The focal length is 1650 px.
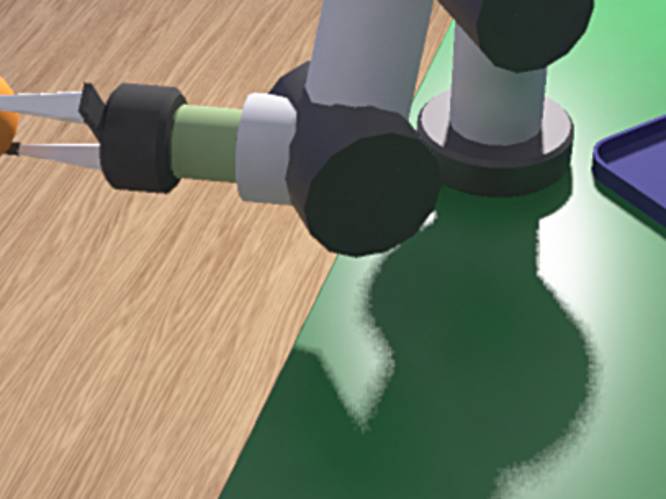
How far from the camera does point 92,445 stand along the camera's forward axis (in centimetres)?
211.3

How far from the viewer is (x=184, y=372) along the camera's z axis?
223.2 centimetres

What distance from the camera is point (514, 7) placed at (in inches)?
48.49

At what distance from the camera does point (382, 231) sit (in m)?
1.125

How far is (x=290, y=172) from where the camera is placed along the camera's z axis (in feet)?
3.646

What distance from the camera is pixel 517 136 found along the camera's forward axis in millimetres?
1326

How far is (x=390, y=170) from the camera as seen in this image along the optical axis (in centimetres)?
109.7

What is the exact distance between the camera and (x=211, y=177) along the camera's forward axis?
3.775 ft
